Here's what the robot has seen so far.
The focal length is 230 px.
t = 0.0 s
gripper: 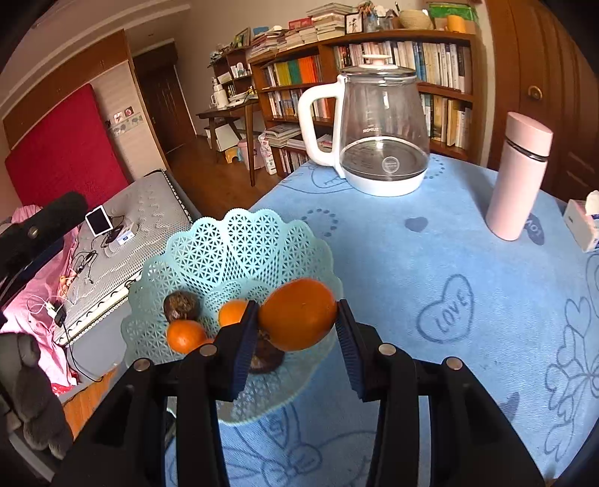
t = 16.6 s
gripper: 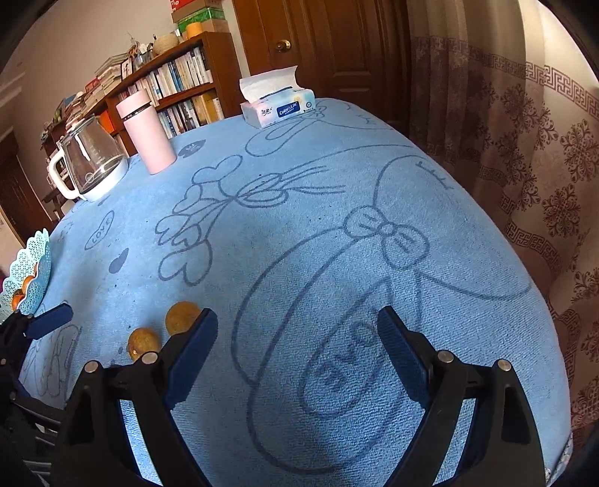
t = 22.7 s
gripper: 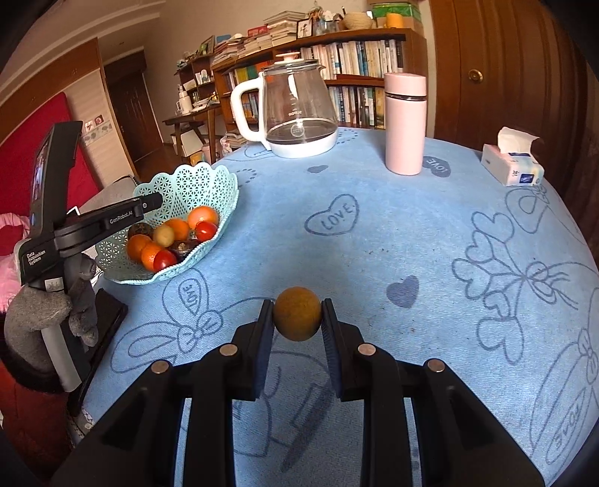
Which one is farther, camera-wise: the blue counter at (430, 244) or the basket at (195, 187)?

the basket

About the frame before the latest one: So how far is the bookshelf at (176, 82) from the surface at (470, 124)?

51.1 inches

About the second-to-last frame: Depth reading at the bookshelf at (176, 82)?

32.8 inches

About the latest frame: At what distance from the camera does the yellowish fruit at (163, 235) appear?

9.2 inches

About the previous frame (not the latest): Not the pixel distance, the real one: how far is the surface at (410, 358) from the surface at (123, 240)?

12.4 inches

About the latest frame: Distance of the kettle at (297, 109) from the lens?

14.2 inches

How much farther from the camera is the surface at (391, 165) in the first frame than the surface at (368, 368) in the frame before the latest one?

6.7 inches

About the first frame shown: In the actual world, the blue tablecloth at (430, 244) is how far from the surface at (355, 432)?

8.4 inches

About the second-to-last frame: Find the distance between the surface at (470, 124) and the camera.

19.9 inches

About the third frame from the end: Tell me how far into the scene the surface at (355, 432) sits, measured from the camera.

5.2 inches

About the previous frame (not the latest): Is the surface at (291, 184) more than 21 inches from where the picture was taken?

no

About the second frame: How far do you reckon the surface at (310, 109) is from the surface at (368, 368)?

17.6 inches

